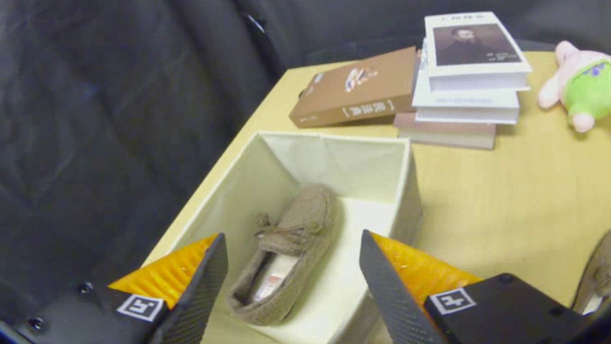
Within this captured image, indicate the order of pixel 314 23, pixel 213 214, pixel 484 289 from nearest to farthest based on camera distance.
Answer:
1. pixel 484 289
2. pixel 213 214
3. pixel 314 23

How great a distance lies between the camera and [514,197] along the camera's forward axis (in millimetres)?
292

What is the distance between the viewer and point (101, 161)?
0.553m

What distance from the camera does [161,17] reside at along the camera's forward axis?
57.1cm

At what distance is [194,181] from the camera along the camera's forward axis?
782mm

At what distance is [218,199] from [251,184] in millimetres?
53

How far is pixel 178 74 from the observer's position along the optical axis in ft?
2.198

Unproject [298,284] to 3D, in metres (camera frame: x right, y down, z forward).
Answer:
(-0.007, 0.157, 0.303)

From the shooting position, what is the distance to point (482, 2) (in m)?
0.464

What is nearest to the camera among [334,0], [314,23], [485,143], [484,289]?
[484,289]

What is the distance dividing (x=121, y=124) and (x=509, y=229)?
0.839m

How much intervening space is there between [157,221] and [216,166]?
0.285 m

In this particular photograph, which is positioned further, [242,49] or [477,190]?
[242,49]

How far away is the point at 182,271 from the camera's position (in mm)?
106

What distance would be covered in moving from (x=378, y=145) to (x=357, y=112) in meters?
0.240

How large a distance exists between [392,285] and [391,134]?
399mm

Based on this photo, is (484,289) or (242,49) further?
(242,49)

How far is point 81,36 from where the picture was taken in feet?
1.384

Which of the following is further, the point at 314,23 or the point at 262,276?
the point at 314,23

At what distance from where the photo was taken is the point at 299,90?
0.708 meters

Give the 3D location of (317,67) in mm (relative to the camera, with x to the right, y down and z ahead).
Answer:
(40, -362, 762)

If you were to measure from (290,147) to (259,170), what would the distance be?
55 mm

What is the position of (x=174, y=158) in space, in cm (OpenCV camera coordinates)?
(-37.8, -3.4, 71.9)
